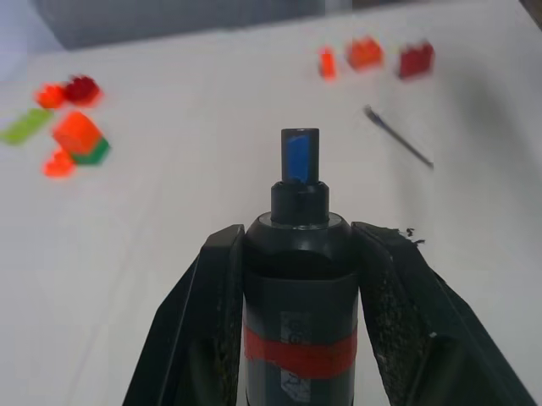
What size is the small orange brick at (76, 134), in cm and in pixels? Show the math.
Real size ≈ 4.3 cm
Edge pixels: (63, 121), (93, 150)
Size in pixels = sqrt((93 - 63)^2 + (150 - 121)^2) = 42 px
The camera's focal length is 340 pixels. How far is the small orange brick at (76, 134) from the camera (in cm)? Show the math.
Distance = focal length * real size / size in pixels = 340 * 4.3 / 42 = 34.8 cm
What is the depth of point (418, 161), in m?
0.289
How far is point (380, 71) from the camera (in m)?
0.384
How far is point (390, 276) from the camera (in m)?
0.071
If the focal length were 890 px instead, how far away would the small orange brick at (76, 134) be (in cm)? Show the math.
Distance = focal length * real size / size in pixels = 890 * 4.3 / 42 = 91.1 cm
